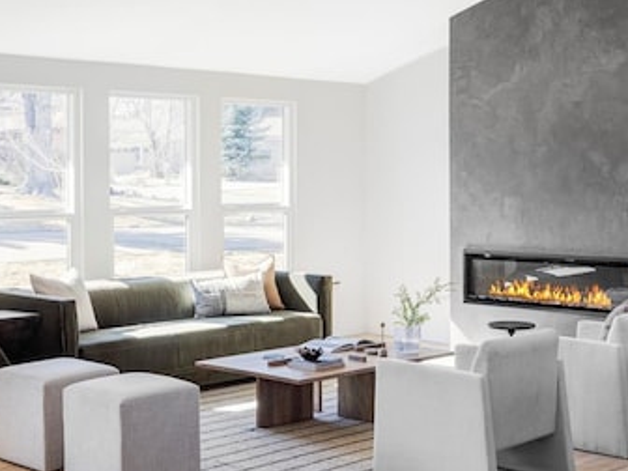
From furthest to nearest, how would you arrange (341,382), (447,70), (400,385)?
(447,70)
(341,382)
(400,385)

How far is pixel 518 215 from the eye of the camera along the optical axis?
749cm

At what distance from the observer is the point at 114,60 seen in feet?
23.9

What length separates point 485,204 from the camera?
303 inches

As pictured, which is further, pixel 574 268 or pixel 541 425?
pixel 574 268

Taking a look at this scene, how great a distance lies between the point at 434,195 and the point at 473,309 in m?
1.28

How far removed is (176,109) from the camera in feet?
26.0

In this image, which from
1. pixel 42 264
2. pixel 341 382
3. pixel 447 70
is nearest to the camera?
pixel 341 382

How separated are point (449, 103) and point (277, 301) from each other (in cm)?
207

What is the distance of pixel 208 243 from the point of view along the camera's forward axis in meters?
8.07

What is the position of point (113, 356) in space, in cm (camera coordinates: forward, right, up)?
(618, -120, -72)

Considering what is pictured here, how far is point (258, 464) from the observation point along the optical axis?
16.4 feet

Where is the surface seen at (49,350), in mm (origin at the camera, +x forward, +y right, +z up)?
(6033, -1538, -667)

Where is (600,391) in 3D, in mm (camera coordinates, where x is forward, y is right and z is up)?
(5099, 1395, -757)

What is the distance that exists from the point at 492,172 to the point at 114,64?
2.86m

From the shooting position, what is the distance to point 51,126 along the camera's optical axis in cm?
711

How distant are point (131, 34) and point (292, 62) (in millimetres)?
1704

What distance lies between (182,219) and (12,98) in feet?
5.44

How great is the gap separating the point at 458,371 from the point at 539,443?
0.69 meters

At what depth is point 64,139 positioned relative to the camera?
7.18 meters

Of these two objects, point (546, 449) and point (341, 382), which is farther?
point (341, 382)

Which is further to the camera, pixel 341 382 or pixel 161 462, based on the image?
pixel 341 382

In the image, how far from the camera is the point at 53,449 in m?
4.86
